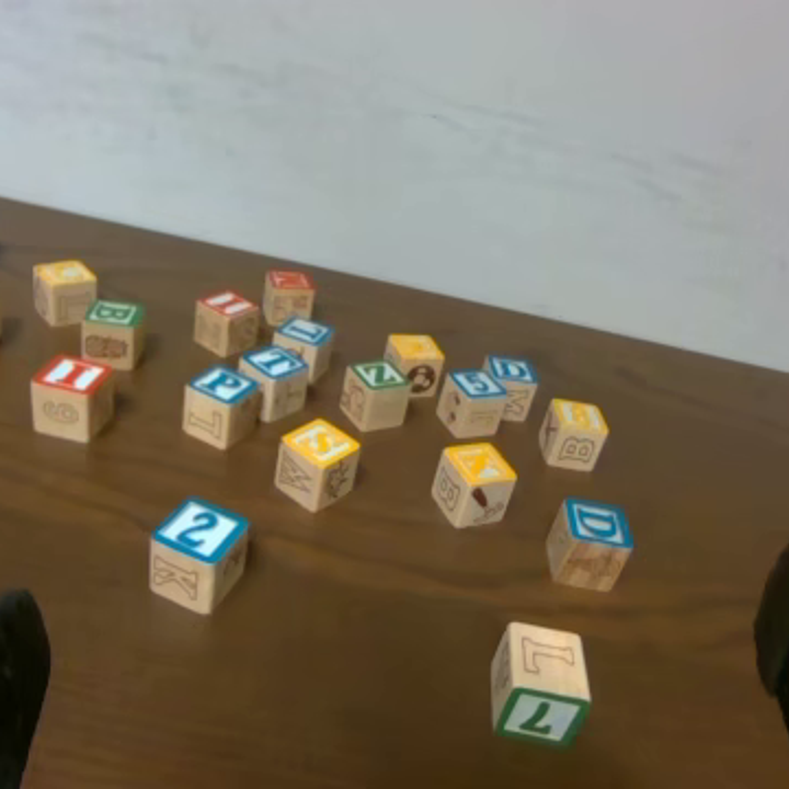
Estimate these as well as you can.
The camera is separated from the yellow-faced cube located at column 321, row 452 by 13.7 inches.
In reality, the yellow-faced cube located at column 321, row 452 is 1.8 inches wide.
